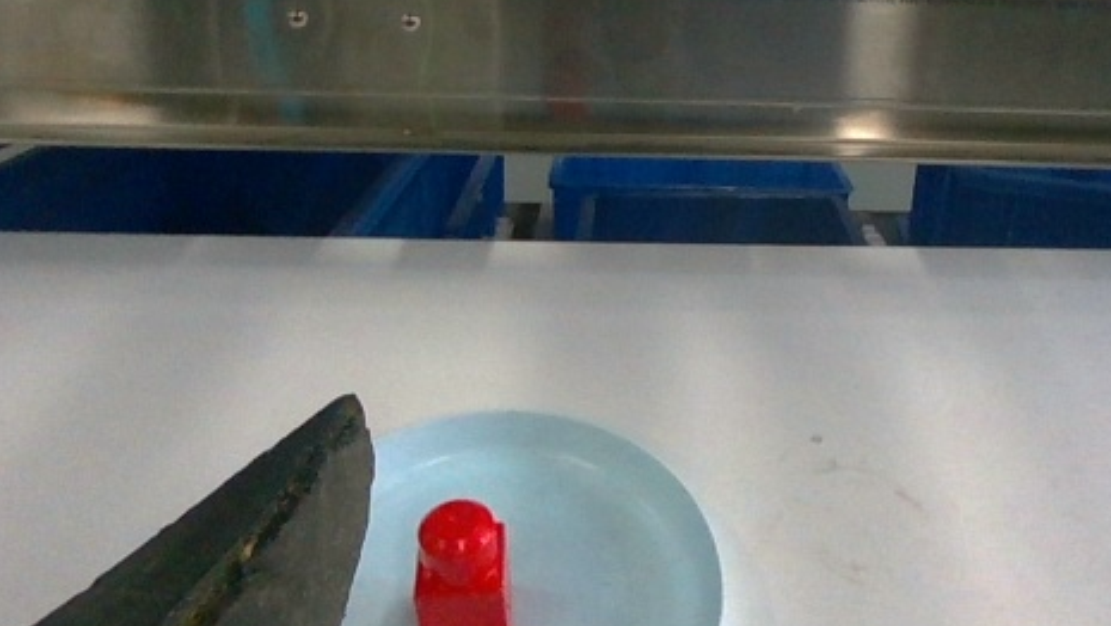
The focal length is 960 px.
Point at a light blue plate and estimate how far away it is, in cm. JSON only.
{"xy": [612, 550], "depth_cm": 39.4}
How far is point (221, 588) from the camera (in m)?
0.071
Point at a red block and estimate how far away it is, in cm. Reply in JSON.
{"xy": [464, 562], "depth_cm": 32.5}
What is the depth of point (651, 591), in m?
0.376
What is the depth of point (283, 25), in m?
0.490
